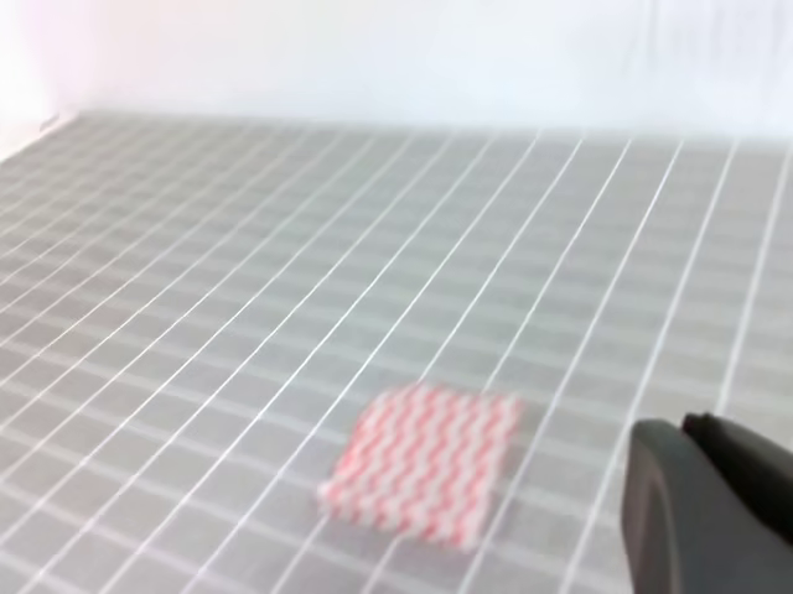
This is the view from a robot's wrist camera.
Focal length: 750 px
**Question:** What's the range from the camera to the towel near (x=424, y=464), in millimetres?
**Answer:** 476 mm from the camera.

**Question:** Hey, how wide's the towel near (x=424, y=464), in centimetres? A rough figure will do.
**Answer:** 10 cm

